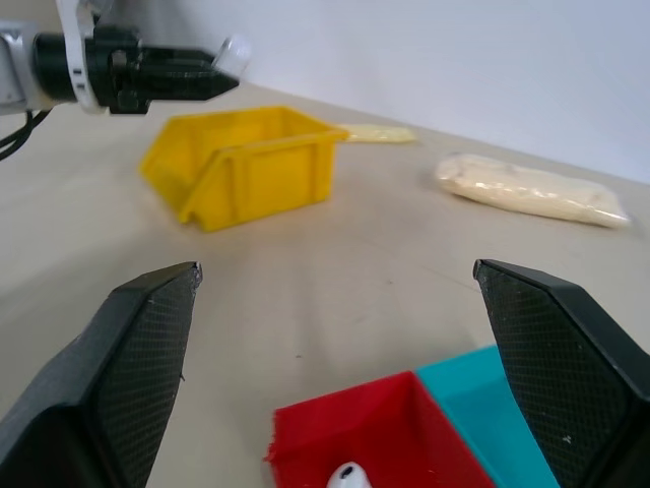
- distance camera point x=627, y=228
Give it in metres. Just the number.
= 0.414
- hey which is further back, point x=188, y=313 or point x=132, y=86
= point x=132, y=86
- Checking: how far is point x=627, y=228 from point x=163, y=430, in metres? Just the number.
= 0.490
